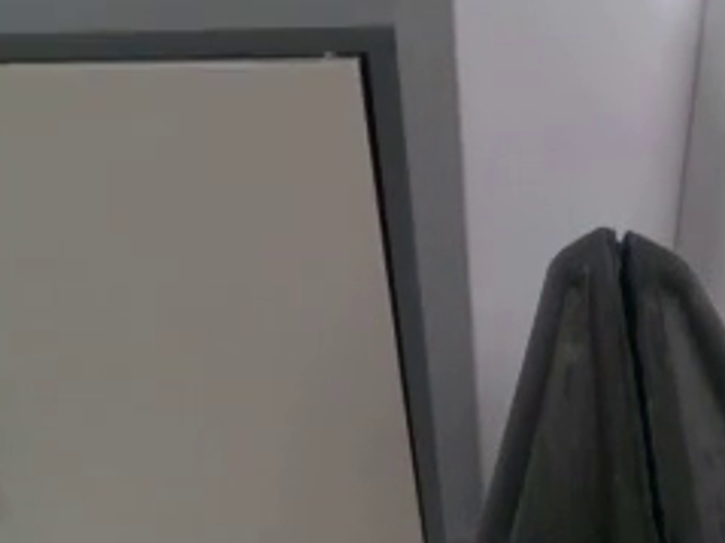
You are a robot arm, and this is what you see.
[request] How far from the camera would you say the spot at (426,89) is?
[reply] 429 mm.
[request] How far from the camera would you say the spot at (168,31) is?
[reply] 347 mm.
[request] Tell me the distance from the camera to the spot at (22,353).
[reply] 462 mm.
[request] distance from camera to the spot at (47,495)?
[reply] 533 mm.
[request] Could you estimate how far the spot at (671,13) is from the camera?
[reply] 632 mm.
